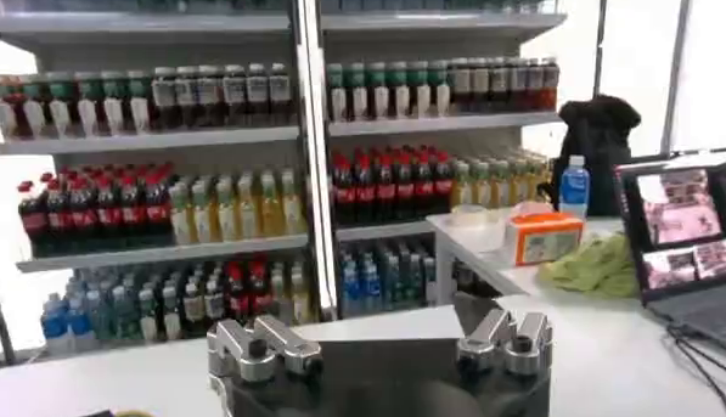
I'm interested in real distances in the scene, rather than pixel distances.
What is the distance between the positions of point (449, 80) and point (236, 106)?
2.382ft

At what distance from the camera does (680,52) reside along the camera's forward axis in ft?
6.967

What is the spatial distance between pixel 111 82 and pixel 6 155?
1.220 ft

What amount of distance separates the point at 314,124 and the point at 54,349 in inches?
43.93

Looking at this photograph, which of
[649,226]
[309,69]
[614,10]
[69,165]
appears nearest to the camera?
[649,226]

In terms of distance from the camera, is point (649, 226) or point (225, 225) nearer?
point (649, 226)

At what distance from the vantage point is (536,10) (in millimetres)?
1448

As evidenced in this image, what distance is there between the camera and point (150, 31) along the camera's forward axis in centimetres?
124.1

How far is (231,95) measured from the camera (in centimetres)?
129.4

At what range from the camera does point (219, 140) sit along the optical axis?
126.9 cm

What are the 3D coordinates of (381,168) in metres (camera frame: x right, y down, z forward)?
(0.064, -0.138, 1.404)

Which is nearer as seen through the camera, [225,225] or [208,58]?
[225,225]

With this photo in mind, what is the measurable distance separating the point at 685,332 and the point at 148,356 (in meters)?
0.771

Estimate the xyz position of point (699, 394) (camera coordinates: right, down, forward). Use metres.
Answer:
(0.386, 0.213, 0.445)

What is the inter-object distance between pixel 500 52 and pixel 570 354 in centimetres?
152.3

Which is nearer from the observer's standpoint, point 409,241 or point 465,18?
point 465,18

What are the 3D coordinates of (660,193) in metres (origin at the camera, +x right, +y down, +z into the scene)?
(0.514, -0.025, 0.682)

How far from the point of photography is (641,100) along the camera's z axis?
2.178m

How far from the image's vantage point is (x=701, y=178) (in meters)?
0.710

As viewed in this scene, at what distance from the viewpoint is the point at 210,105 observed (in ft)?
4.253

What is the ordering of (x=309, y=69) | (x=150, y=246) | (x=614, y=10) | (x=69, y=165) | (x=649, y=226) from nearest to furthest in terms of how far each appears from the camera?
(x=649, y=226) < (x=309, y=69) < (x=150, y=246) < (x=69, y=165) < (x=614, y=10)

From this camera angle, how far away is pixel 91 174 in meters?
1.370

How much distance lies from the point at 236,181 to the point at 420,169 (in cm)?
64.1
